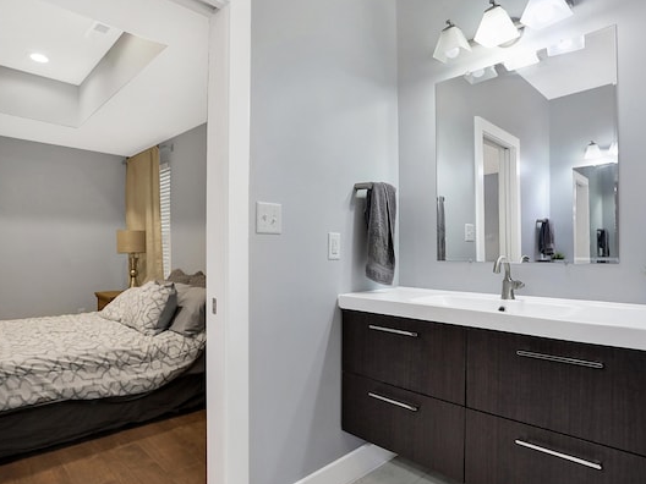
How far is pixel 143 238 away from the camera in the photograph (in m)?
4.72

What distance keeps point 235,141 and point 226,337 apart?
71 centimetres

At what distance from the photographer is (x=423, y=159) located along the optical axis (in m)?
2.18

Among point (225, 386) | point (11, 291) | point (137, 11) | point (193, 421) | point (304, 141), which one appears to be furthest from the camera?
point (11, 291)

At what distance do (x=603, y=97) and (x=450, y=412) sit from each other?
1383 mm

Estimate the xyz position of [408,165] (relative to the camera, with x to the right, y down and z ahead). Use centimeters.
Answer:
(47, -42, 224)

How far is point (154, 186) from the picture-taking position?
14.9 feet

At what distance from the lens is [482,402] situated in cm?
141

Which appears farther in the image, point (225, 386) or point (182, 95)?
point (182, 95)

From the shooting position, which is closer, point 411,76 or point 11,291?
point 411,76

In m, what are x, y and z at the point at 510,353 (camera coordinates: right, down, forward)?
(0.63, 0.38, 1.35)

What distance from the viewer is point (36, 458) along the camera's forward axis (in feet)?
6.98

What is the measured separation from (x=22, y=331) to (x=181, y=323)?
1196 mm

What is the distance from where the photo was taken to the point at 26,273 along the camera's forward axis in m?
4.53

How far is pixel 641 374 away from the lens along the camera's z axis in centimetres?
111

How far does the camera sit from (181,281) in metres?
3.67

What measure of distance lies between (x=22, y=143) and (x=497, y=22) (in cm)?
501

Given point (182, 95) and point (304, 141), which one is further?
point (182, 95)

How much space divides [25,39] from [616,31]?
146 inches

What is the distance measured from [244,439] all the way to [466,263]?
131 centimetres

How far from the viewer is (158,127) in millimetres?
4013

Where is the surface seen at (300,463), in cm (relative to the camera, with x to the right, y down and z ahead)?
(-10, 94, 167)

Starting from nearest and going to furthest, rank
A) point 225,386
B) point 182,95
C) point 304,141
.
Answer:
point 225,386
point 304,141
point 182,95
